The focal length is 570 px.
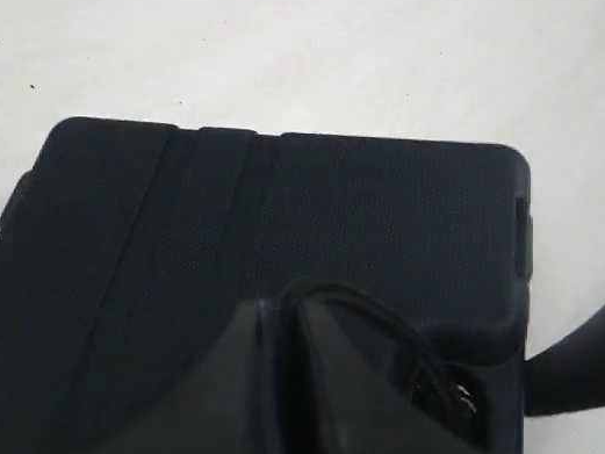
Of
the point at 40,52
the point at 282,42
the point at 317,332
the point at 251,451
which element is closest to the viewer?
the point at 251,451

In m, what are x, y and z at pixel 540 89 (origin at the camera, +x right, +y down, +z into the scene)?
(0.217, -0.125, 0.528)

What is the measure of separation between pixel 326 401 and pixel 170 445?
22 millimetres

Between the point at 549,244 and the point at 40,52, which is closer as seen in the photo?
the point at 40,52

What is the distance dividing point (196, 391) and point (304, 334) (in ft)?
0.081

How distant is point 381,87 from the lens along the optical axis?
0.446 m

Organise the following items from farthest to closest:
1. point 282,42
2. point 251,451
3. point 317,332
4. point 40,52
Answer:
point 282,42 → point 40,52 → point 317,332 → point 251,451

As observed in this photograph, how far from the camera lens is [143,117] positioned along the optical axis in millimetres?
351

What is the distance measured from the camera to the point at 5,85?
0.323 metres

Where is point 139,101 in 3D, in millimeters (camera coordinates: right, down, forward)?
(-102, -78, 355)

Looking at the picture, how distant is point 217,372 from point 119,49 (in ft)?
1.072

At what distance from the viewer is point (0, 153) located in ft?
1.006

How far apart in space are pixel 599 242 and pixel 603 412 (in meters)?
0.140

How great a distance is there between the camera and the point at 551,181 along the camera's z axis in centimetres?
48.1

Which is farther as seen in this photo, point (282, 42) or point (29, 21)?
point (282, 42)

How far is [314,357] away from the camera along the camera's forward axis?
0.090 metres

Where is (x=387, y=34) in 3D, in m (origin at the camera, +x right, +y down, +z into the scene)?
(0.070, -0.160, 0.475)

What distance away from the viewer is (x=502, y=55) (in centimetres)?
52.6

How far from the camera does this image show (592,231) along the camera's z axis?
47.6 cm

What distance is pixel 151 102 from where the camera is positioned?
1.172 feet

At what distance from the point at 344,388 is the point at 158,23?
0.358 metres

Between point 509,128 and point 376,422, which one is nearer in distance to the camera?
point 376,422

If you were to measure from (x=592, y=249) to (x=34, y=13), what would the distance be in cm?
44.0
